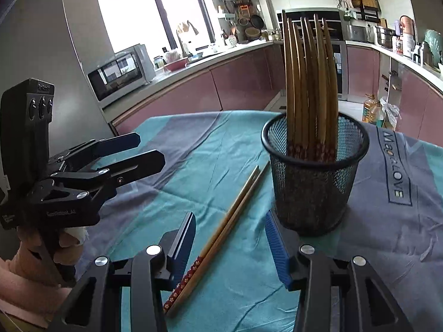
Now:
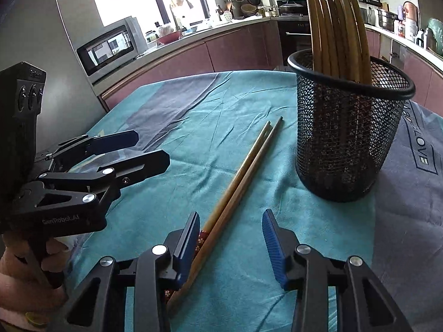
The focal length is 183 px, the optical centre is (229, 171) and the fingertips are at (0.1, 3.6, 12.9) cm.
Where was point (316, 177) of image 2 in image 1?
[287, 218]
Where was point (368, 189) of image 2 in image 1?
[333, 227]
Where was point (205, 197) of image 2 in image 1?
[203, 231]
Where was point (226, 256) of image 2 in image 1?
[216, 275]
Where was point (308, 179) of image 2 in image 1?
[281, 219]
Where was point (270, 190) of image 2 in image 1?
[252, 226]
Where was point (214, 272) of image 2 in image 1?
[206, 286]
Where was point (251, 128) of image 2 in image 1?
[242, 171]
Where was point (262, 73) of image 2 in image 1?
[256, 114]
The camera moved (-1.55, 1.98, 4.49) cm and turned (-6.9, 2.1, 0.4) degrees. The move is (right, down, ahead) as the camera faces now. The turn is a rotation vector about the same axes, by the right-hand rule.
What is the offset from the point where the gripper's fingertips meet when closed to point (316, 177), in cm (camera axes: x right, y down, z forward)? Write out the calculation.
In image 1: (287, 218)
Lens distortion: too large to triangulate
Depth by eye ~ 12.6 cm
Right of the camera ~ 6.5 cm
Down from the camera ~ 0.5 cm
Offset = (right, down, depth) - fingertips = (6.5, 0.5, 12.6) - (0.1, 3.6, 12.9) = (6.4, -3.1, -0.3) cm
Between the fingers? no
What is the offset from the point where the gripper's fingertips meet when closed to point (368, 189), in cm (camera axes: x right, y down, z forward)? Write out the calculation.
In image 1: (333, 227)
Lens distortion: too large to triangulate
Depth by eye ~ 11.5 cm
Right of the camera ~ 11.2 cm
Down from the camera ~ 1.5 cm
Offset = (right, down, depth) - fingertips = (11.2, 1.5, 11.5) - (0.1, 3.6, 12.9) = (11.1, -2.1, -1.4) cm
Between the fingers? no
